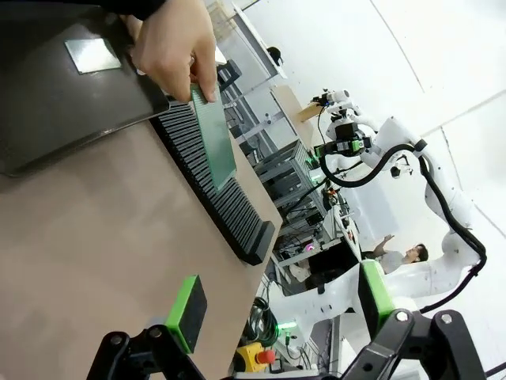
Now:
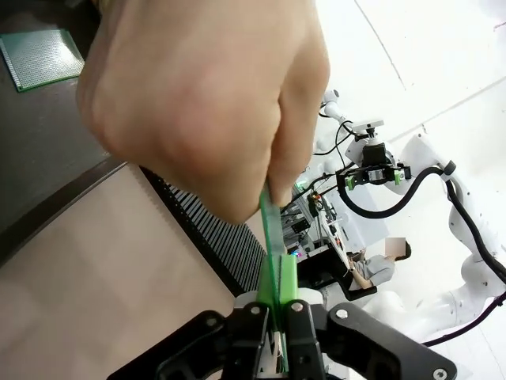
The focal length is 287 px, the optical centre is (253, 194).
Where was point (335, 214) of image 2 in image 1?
[348, 208]
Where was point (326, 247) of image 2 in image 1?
[339, 240]
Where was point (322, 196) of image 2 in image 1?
[338, 192]
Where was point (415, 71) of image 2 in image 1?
[433, 74]
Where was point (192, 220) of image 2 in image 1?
[192, 170]
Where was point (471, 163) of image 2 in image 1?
[489, 166]
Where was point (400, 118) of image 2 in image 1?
[418, 120]
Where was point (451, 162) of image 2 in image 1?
[421, 140]
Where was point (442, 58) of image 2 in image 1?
[459, 61]
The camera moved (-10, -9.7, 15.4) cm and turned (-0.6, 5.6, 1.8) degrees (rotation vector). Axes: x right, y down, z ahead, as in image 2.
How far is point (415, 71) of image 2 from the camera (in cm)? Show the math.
Same point in image 1: (433, 74)
Lens distortion: too large to triangulate
Depth ≈ 340.4 cm
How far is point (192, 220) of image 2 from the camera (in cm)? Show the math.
Same point in image 1: (192, 170)
Lens distortion: small
Corrected for the turn = (192, 170) rotated by (0.6, -5.6, -1.8) degrees = (161, 169)
Shift in y = 169 − 220 = -51 px
Pixels from centre = 169 − 194 = -25 px
Depth = (focal length × move down − pixels from centre × move ahead) / shift = (287 × (-9.7) − (-25) × 15.4) / (-51) = (-2783.9 − (-385)) / (-51) = -2398.9 / (-51) = 47.0 cm
